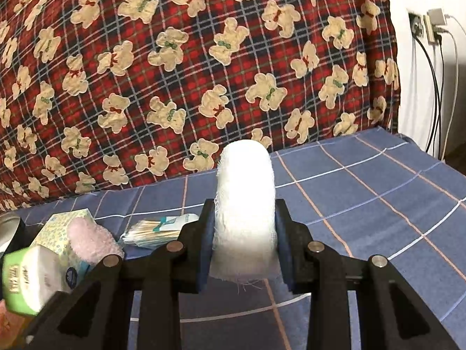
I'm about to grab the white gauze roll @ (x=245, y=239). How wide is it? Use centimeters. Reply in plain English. The white gauze roll @ (x=245, y=239) is approximately 3.1 cm in width.
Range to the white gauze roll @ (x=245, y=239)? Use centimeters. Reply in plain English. The white gauze roll @ (x=245, y=239) lies at roughly 9.6 cm from the camera.
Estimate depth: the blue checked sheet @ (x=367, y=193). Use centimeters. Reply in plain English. From the lens, the blue checked sheet @ (x=367, y=193) is about 25.7 cm away.
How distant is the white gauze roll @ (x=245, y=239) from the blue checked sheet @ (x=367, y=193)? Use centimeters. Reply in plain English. The distance of the blue checked sheet @ (x=367, y=193) from the white gauze roll @ (x=245, y=239) is about 23.6 cm.
